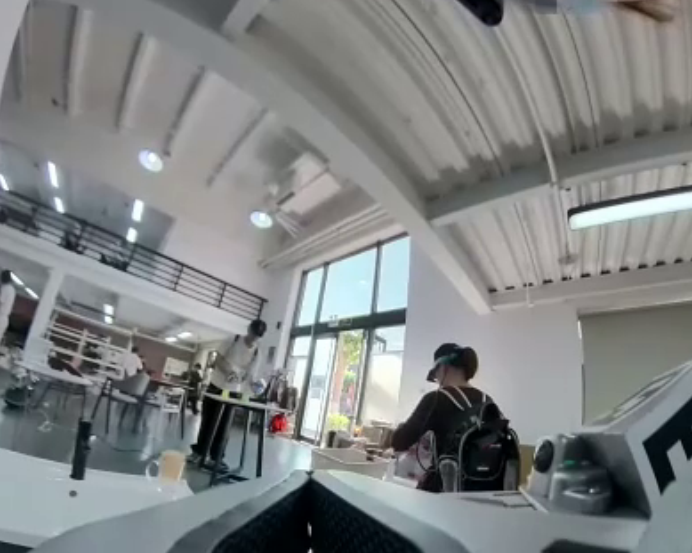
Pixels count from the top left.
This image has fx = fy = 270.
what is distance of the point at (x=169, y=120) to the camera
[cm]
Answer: 507.4 cm
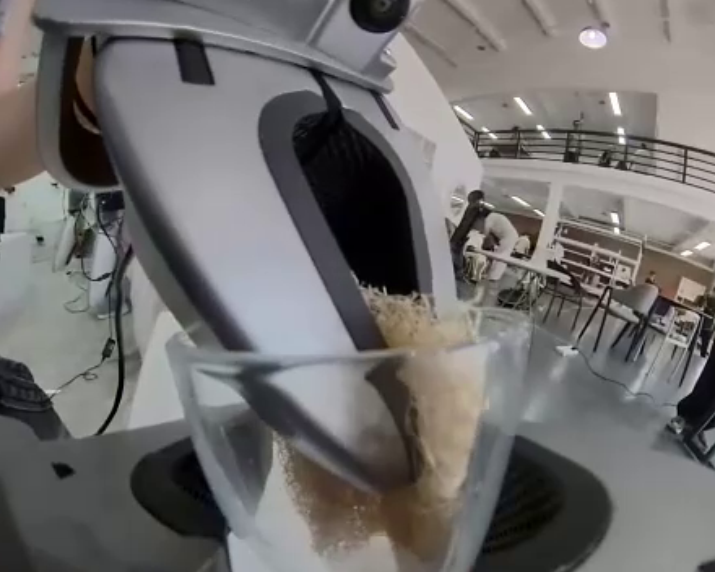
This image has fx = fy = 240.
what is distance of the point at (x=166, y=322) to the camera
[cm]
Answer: 43.5 cm
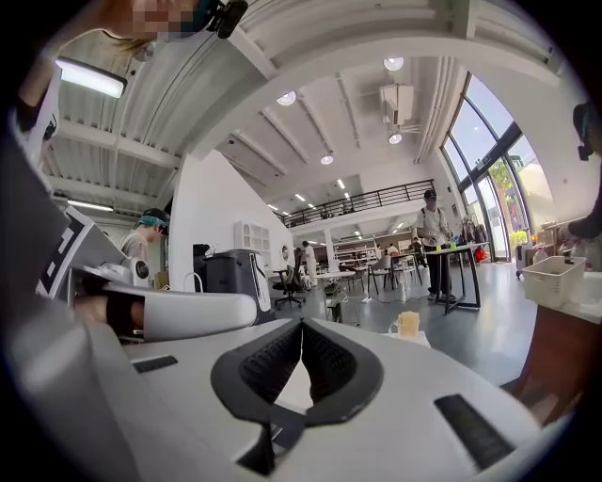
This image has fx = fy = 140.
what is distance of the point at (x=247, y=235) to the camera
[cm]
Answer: 312.3 cm
